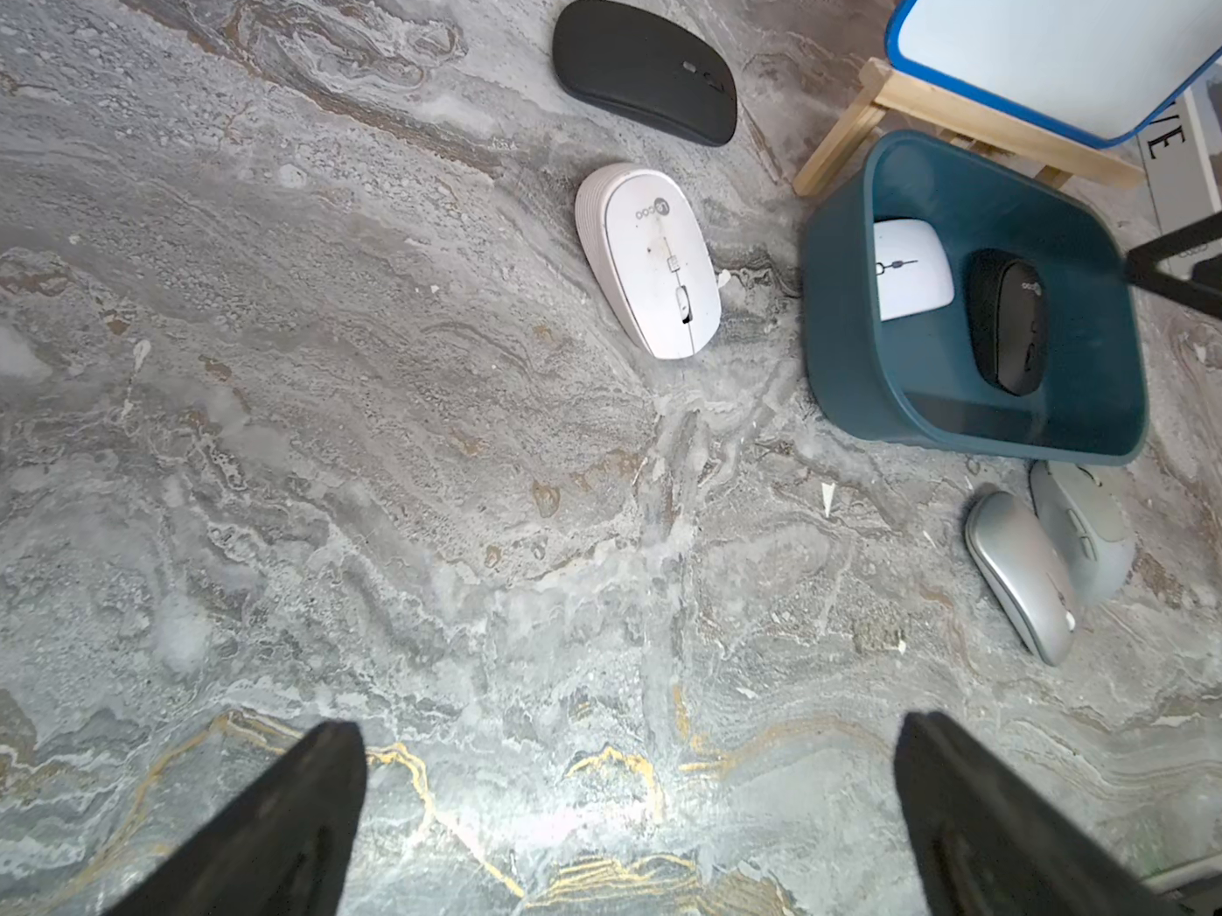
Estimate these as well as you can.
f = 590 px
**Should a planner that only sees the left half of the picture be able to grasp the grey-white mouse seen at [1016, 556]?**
no

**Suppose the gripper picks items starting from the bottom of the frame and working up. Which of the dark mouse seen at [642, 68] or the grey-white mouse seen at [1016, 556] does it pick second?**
the dark mouse

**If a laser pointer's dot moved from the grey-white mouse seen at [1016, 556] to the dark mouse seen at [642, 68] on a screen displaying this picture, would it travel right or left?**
left

